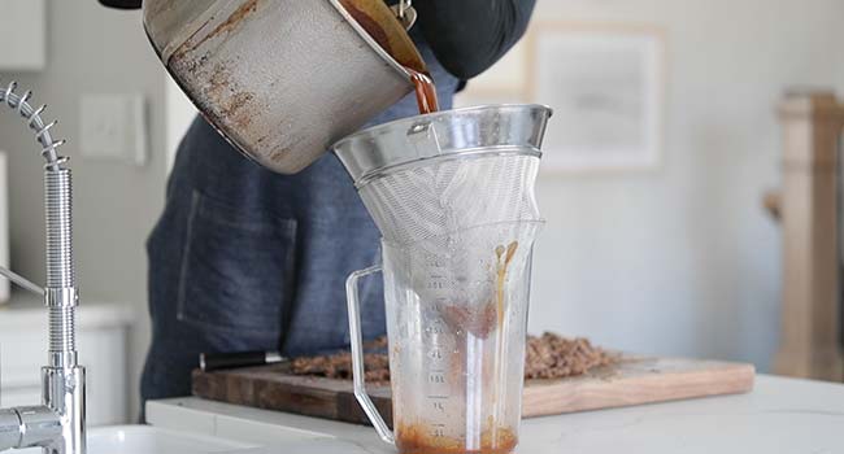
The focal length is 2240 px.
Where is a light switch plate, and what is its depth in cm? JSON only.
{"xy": [113, 127], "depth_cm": 363.7}
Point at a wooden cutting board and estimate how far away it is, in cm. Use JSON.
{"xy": [536, 392], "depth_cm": 237.5}
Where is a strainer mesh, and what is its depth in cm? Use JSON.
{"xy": [452, 195], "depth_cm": 206.7}
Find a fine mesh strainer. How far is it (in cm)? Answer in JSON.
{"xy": [448, 170], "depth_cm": 206.1}
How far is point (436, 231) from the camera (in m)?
2.075
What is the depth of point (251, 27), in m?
2.113
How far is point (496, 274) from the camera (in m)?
2.090
